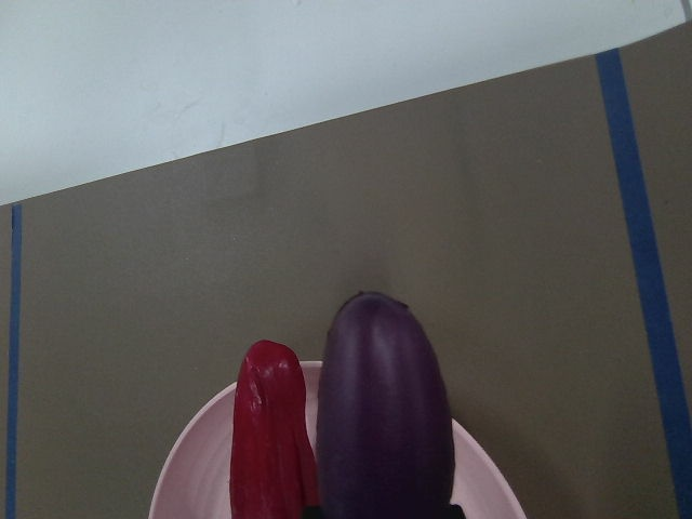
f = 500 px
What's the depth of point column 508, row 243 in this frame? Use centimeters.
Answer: 24.3 cm
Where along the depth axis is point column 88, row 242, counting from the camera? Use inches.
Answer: 13.8 in
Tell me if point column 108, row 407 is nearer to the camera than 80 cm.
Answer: Yes
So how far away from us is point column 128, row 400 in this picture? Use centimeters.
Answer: 32.2 cm
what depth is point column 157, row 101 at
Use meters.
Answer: 0.469 m
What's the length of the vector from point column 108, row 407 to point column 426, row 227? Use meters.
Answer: 0.236 m
